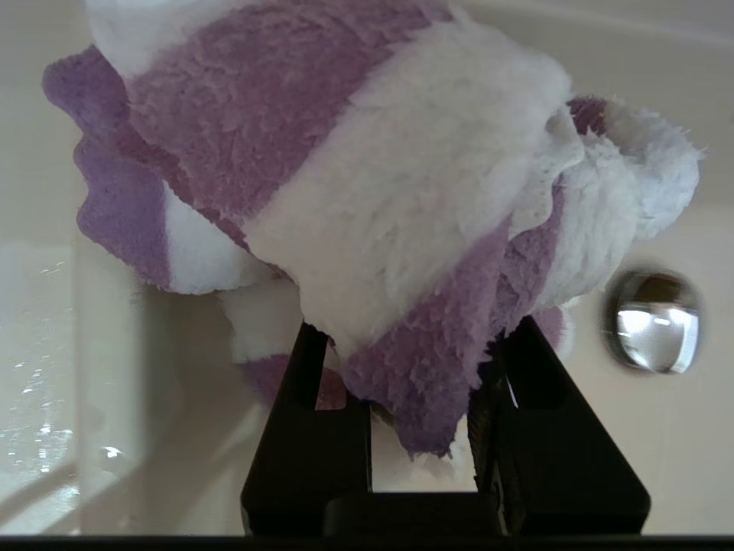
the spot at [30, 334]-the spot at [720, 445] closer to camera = The spot at [30, 334].
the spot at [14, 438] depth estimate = 17.3 centimeters.
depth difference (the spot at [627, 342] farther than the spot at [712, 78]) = 7.6 centimeters.
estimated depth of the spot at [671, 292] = 31.8 centimeters.
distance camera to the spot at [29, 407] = 17.6 centimeters.
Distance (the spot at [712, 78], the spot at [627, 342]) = 15.6 centimeters.
